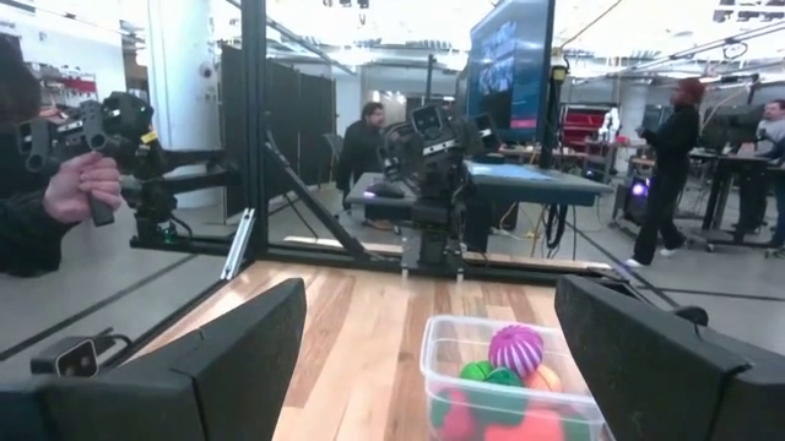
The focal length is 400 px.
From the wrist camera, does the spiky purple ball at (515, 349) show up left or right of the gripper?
Right.

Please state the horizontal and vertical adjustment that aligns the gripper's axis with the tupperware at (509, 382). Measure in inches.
4 in right, then 8 in down.

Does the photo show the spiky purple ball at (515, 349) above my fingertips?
No.

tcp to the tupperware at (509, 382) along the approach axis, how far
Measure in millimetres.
Approximately 189 mm.

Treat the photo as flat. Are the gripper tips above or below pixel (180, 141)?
Below.

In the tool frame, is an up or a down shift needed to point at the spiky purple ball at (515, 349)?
Down.

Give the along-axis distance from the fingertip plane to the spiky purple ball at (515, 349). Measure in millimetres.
Approximately 225 mm.

